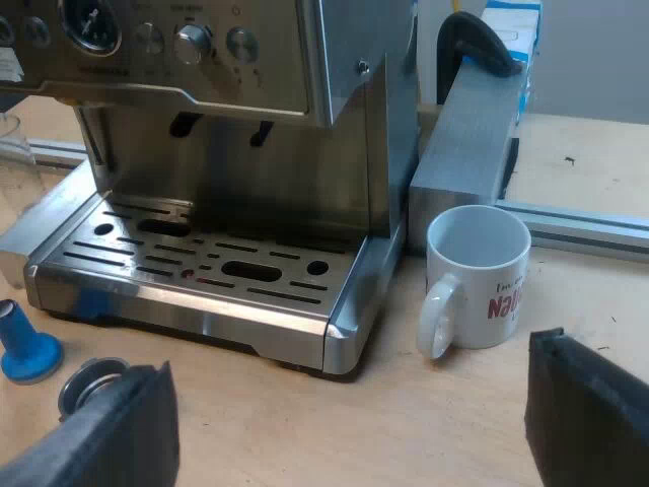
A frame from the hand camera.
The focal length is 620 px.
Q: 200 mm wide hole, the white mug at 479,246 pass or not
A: yes
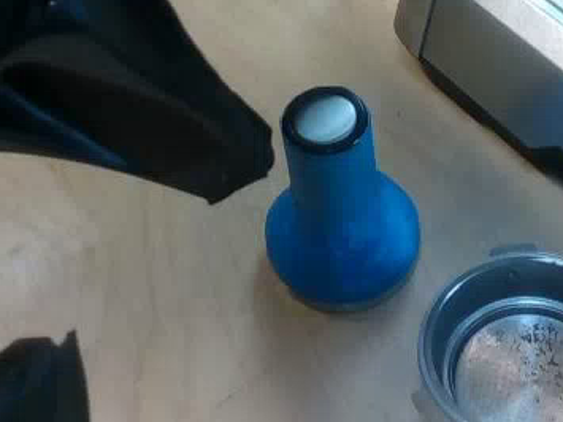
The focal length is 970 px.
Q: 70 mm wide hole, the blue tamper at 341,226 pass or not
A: yes
